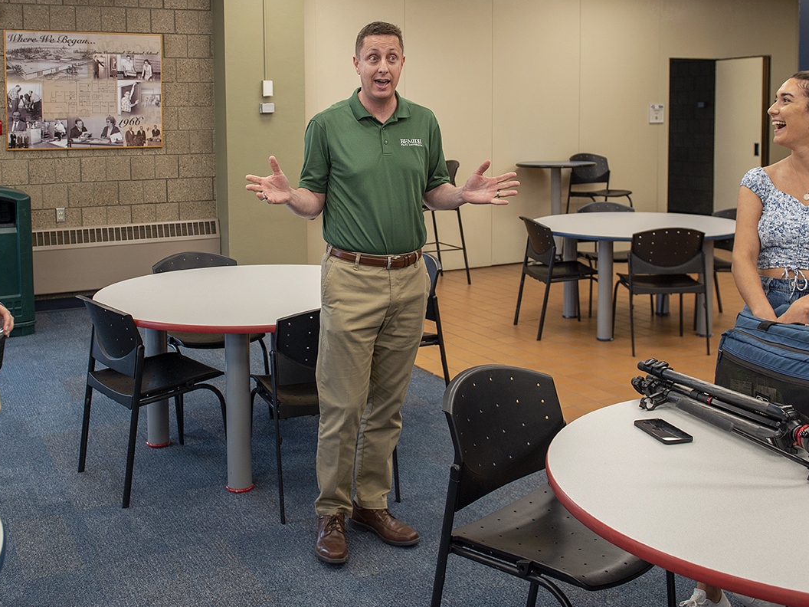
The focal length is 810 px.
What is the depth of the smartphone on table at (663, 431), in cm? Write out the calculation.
Opposite edges: (634, 421), (692, 439)
True size ≈ 14.4 cm
Apparent size = √((692 - 634)² + (439 - 421)²) = 61 px
Depth = focal length · true size / apparent size = 810 · 14.4 / 61 = 191.2 cm
